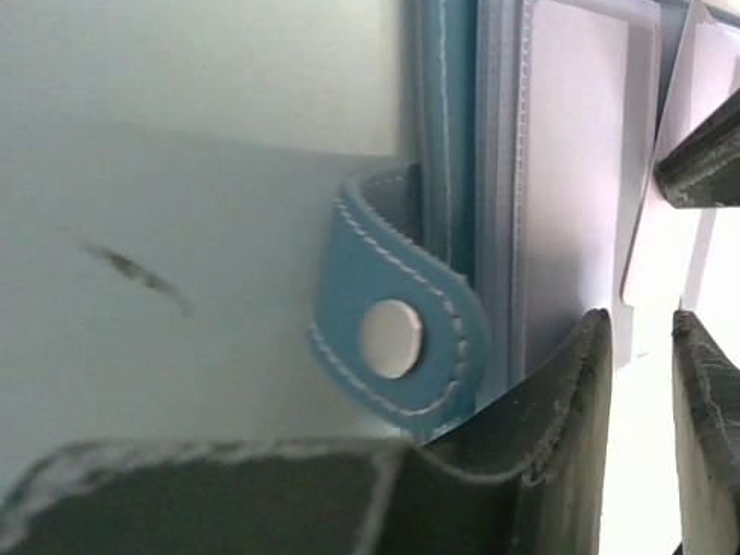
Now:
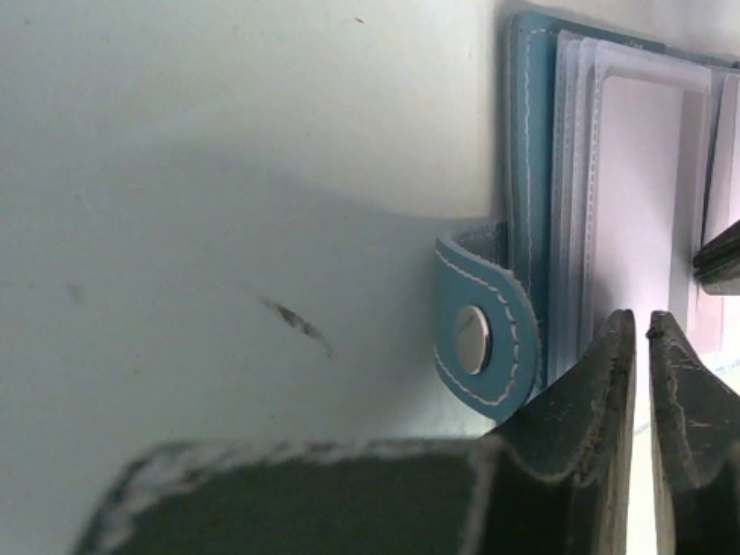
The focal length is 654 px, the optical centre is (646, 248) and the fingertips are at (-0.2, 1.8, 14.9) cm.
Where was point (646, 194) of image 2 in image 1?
[588, 141]
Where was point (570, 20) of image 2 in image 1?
out of view
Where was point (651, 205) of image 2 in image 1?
[594, 154]
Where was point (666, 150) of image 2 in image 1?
[610, 92]
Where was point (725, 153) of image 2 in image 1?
[679, 102]
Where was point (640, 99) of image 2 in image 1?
[579, 29]
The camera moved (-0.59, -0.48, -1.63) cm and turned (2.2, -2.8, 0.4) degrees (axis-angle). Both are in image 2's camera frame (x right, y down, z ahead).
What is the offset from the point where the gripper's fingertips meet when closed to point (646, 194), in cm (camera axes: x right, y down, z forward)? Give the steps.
Match in image 1: (588, 141)
Lens distortion: small
Corrected for the turn = (588, 141) rotated by (-2.2, 2.8, -0.4) degrees = (620, 167)
Shift in y = 167 - 194 = -27 px
Pixels from centre = 167 - 248 = -81 px
Depth = (focal length · move down - pixels from centre · move ahead) / shift = (654 · (-0.48) - (-81) · (-1.63)) / (-27) = (-313.92 - 132.03) / (-27) = -445.95 / (-27) = 16.5 cm
Right of the camera = (x - centre x) · depth / focal length = (646 - 646) · 16.5 / 654 = 0.0 cm
Down from the camera = (y - centre y) · depth / focal length = (194 - 248) · 16.5 / 654 = -1.4 cm
From the fingertips = (right, down, depth) - fingertips = (0.0, -1.4, 16.5) - (-0.2, 1.8, 14.9) = (0.2, -3.2, 1.6) cm
Between the fingers? no
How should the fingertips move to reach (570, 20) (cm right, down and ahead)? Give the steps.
Match in image 1: out of view, so can't triangulate
Depth by eye ≈ 14.4 cm
Right of the camera = (x - centre x) · depth / focal length = (570 - 646) · 14.4 / 654 = -1.7 cm
Down from the camera = (y - centre y) · depth / focal length = (20 - 248) · 14.4 / 654 = -5.0 cm
From the fingertips = (right, down, depth) - fingertips = (-1.7, -5.0, 14.4) - (-0.2, 1.8, 14.9) = (-1.5, -6.8, -0.5) cm
Between the fingers? no
